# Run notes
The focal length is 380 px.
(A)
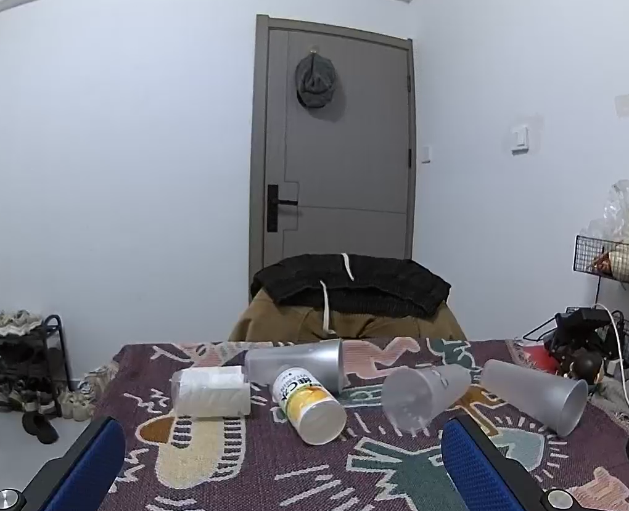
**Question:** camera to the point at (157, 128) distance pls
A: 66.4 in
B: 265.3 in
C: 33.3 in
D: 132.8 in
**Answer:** A: 66.4 in

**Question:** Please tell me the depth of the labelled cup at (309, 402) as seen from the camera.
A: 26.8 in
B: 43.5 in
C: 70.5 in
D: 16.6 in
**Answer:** D: 16.6 in

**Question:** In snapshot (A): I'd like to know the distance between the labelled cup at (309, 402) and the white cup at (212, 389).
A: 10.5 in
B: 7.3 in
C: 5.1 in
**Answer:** C: 5.1 in

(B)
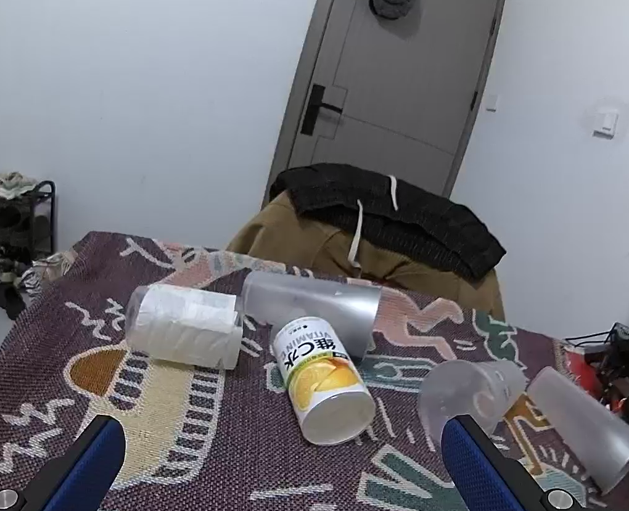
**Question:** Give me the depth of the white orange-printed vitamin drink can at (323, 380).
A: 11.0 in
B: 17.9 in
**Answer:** A: 11.0 in

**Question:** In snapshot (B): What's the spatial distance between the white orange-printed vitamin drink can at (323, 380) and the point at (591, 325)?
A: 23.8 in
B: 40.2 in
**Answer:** B: 40.2 in

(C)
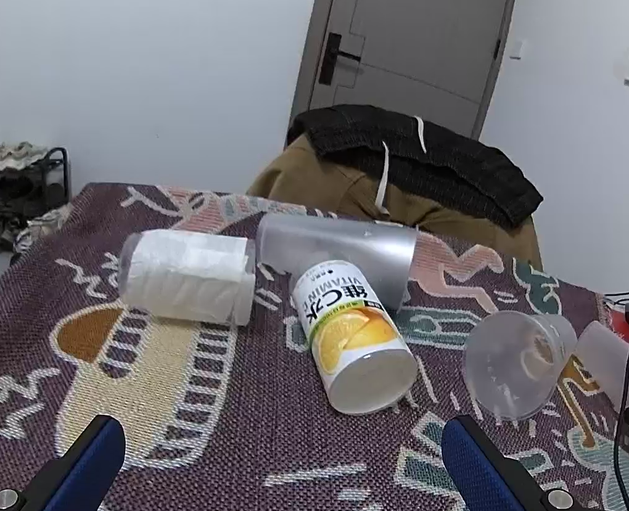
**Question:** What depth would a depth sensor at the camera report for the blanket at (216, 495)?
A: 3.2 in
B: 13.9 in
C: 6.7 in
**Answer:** C: 6.7 in

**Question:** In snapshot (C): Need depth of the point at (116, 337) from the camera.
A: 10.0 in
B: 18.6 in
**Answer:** A: 10.0 in

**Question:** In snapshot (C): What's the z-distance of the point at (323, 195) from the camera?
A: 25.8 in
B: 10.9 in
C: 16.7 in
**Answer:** A: 25.8 in

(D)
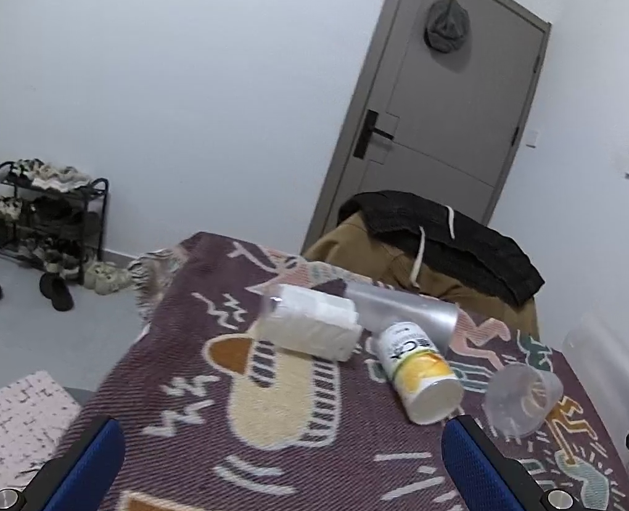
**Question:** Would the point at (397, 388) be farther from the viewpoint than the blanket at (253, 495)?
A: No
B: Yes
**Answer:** B: Yes

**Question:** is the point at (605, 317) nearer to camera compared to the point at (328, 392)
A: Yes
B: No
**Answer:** B: No

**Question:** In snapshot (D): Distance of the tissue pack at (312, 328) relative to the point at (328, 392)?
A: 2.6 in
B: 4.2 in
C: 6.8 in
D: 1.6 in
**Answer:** A: 2.6 in

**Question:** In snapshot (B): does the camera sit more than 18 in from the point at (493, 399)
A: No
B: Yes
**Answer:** A: No

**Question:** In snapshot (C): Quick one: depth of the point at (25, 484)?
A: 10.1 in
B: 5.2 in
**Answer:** B: 5.2 in

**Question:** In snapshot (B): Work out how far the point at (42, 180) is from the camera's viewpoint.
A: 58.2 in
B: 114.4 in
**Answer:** A: 58.2 in

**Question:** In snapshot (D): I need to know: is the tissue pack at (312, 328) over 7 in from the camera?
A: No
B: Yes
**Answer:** B: Yes

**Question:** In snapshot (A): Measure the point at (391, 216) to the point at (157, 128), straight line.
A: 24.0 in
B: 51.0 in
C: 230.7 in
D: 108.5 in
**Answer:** B: 51.0 in

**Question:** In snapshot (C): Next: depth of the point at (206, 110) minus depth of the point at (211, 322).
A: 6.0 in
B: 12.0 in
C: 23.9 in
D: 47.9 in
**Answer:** D: 47.9 in

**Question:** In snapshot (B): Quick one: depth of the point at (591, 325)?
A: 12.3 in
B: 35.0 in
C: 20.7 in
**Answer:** B: 35.0 in

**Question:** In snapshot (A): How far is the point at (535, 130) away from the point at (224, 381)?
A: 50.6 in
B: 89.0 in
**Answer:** A: 50.6 in

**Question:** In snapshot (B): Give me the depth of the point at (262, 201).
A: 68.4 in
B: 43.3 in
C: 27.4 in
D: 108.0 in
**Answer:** A: 68.4 in

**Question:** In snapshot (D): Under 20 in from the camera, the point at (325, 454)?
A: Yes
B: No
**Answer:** A: Yes

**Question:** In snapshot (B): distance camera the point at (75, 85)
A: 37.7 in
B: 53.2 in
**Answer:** B: 53.2 in

